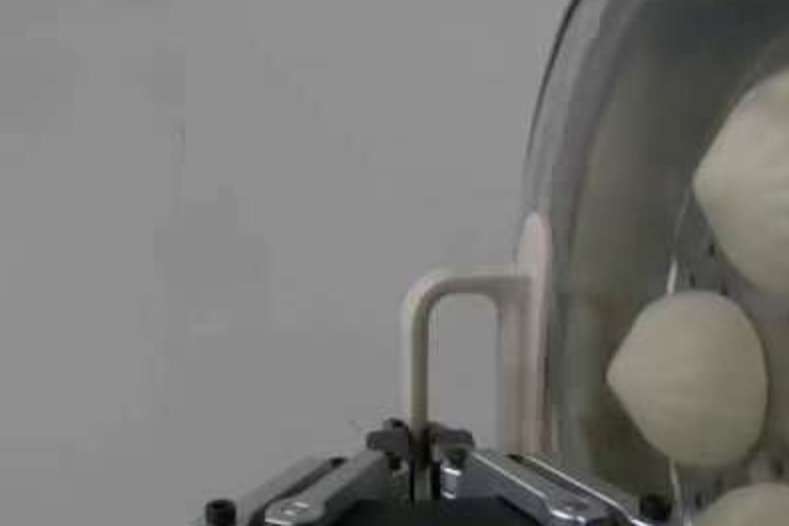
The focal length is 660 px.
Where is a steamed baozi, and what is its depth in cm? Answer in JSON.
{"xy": [688, 365], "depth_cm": 27.0}
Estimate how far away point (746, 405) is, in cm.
25.9
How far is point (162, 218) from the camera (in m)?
0.503
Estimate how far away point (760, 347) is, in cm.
26.2
